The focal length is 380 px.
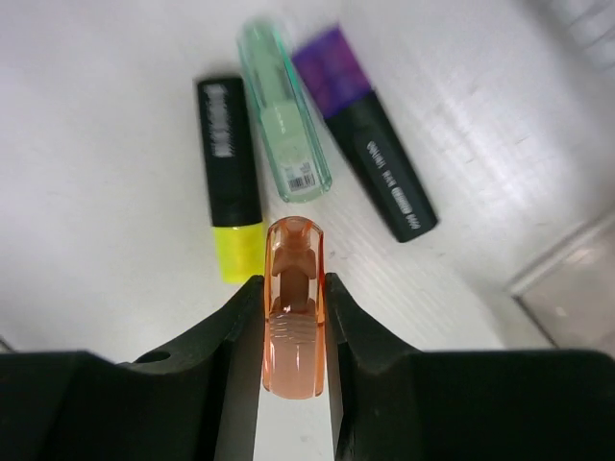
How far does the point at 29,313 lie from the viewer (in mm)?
248

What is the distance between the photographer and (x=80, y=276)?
0.767 feet

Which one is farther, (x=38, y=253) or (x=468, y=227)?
(x=38, y=253)

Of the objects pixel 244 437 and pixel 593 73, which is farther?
pixel 593 73

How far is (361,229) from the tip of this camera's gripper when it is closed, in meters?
0.067

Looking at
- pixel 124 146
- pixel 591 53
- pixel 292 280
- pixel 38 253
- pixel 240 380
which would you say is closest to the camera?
pixel 240 380

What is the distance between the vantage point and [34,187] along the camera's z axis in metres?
0.219

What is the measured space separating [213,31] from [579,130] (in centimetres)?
18.0

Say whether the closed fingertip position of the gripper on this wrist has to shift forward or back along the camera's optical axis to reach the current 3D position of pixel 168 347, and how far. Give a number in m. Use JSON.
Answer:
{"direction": "back", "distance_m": 0.068}

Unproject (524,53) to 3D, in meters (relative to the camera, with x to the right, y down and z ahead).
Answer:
(0.097, -0.081, 0.169)

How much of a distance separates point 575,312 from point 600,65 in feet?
0.406

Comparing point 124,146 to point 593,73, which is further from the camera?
point 124,146

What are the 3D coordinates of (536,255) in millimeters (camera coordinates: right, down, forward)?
(119, 12, 196)

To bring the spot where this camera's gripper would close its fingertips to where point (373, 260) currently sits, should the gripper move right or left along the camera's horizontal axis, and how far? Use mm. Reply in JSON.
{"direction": "right", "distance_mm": 40}

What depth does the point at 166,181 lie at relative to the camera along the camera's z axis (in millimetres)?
208

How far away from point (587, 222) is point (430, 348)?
105 mm

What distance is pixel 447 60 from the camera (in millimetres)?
174

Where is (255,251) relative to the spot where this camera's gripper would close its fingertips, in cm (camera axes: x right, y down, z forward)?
(-2.4, -1.0, 5.3)

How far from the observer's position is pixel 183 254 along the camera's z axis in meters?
0.220

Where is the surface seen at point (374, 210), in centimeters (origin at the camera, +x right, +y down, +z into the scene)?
(3.4, -1.2, 19.9)

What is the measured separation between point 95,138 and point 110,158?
1.3 cm

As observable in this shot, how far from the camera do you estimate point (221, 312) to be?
0.335 feet

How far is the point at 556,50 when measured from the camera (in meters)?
0.167

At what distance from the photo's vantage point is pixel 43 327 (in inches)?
9.83

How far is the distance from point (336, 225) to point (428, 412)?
0.174m

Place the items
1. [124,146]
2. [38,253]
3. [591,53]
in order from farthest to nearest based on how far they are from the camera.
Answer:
1. [38,253]
2. [124,146]
3. [591,53]

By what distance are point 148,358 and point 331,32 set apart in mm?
151
